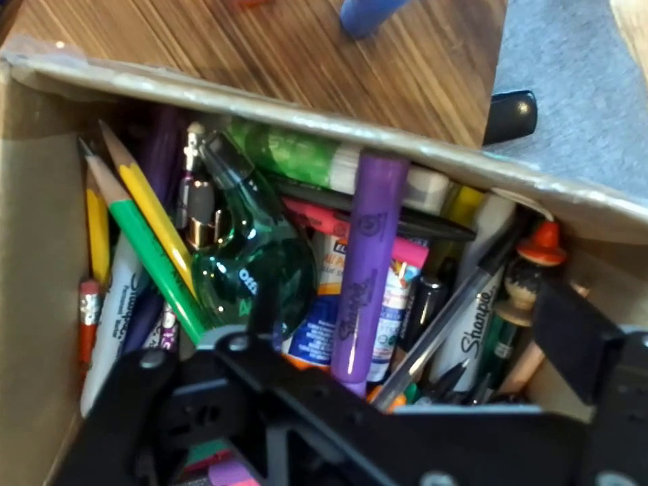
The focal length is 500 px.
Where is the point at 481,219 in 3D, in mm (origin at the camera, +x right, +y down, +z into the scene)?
(65, -10, 205)

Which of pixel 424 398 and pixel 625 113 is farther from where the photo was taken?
pixel 625 113

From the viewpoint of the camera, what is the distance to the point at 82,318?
0.655 feet

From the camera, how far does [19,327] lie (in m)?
0.158

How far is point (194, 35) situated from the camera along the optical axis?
0.222m

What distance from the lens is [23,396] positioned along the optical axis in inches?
6.76

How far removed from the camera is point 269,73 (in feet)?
0.745

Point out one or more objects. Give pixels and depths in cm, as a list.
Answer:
- box walls [25,270]: 15.3 cm
- thick purple marker [369,264]: 18.2 cm

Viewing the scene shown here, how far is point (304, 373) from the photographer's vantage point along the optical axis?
3.88 inches

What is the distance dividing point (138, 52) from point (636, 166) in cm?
78.0

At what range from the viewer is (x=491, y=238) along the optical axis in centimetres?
20.5

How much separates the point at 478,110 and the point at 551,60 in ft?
1.746

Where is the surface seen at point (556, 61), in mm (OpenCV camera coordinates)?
(316, -247, 681)

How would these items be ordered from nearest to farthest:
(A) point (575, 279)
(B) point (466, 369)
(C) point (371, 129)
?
1. (C) point (371, 129)
2. (A) point (575, 279)
3. (B) point (466, 369)

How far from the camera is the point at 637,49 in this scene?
46.12 inches

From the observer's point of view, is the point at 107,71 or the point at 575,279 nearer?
the point at 107,71
